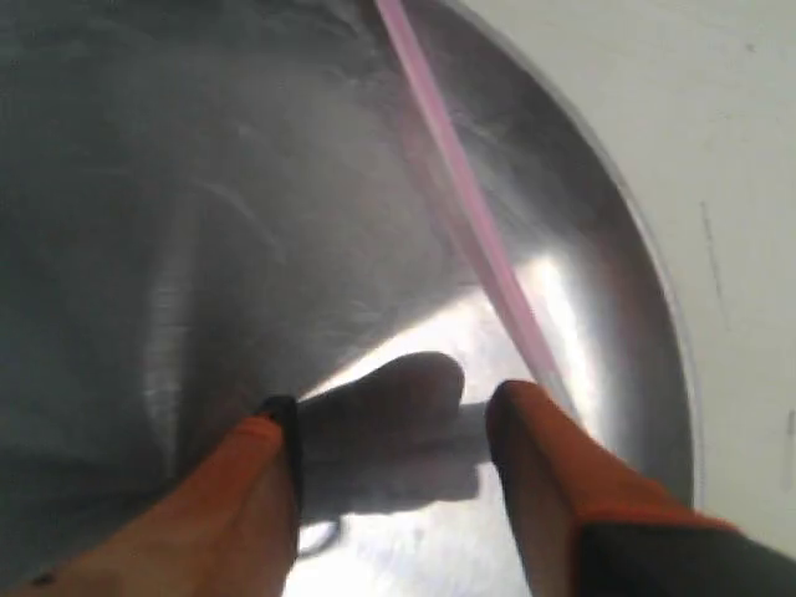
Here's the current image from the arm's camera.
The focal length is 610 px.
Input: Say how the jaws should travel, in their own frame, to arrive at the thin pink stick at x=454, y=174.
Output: 0.016 m right, 0.040 m up, 0.057 m forward
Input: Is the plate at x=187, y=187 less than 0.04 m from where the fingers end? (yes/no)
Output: no
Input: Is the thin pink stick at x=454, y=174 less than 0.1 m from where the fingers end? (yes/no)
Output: yes
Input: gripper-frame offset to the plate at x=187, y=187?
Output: 0.048 m left, 0.040 m up, 0.042 m forward
